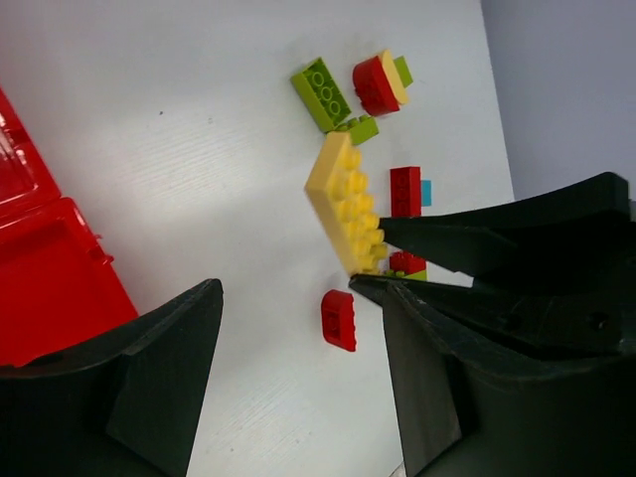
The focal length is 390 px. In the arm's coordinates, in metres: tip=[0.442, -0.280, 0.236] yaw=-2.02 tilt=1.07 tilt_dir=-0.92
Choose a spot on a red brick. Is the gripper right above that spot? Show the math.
Red brick: pixel (339, 319)
Spot straight below the gripper: (144, 267)
Offset right in the image ≈ 0.181 m
Offset up in the image ≈ -0.055 m
Image right, in the arm's axes = (cos(yaw), sin(yaw)) = (cos(-2.02), sin(-2.02)) = (-0.434, -0.901)
Image up, in the arm's axes = (-sin(yaw), cos(yaw)) = (0.901, -0.434)
Move = offset right × image right + offset up × image up = 0.181 × (-0.434, -0.901) + (-0.055) × (0.901, -0.434) = (-0.128, -0.139) m
Goal = tip + move = (0.442, -0.280) + (-0.128, -0.139) = (0.314, -0.419) m
Distance to move = √((-0.128)² + (-0.139)²) = 0.189 m
Lined up (within 0.02 m)? 0.189 ≥ 0.02, so no
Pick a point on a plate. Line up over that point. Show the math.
Plate: pixel (348, 204)
Spot straight below the gripper: (144, 267)
Offset right in the image ≈ 0.024 m
Offset up in the image ≈ 0.035 m
Image right, in the arm's axes = (cos(yaw), sin(yaw)) = (cos(-2.02), sin(-2.02)) = (-0.434, -0.901)
Image up, in the arm's axes = (-sin(yaw), cos(yaw)) = (0.901, -0.434)
Move = offset right × image right + offset up × image up = 0.024 × (-0.434, -0.901) + 0.035 × (0.901, -0.434) = (0.021, -0.037) m
Goal = tip + move = (0.442, -0.280) + (0.021, -0.037) = (0.463, -0.317) m
Distance to move = √(0.021² + (-0.037)²) = 0.043 m
Lined up to begin with (within 0.02 m)? 0.043 ≥ 0.02, so no
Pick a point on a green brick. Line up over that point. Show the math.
Green brick: pixel (321, 94)
Spot straight below the gripper: (144, 267)
Offset right in the image ≈ 0.150 m
Offset up in the image ≈ 0.167 m
Image right, in the arm's axes = (cos(yaw), sin(yaw)) = (cos(-2.02), sin(-2.02)) = (-0.434, -0.901)
Image up, in the arm's axes = (-sin(yaw), cos(yaw)) = (0.901, -0.434)
Move = offset right × image right + offset up × image up = 0.150 × (-0.434, -0.901) + 0.167 × (0.901, -0.434) = (0.085, -0.208) m
Goal = tip + move = (0.442, -0.280) + (0.085, -0.208) = (0.527, -0.488) m
Distance to move = √(0.085² + (-0.208)²) = 0.225 m
Lined up to begin with (within 0.02 m)? 0.225 ≥ 0.02, so no
